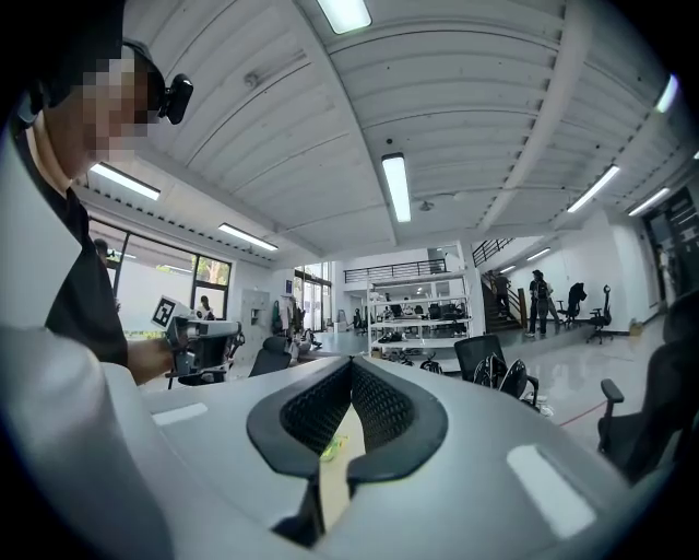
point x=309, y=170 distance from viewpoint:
1.74 m
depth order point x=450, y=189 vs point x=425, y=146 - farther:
point x=450, y=189
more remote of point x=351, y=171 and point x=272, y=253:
point x=272, y=253
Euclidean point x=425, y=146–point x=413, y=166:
0.31 m
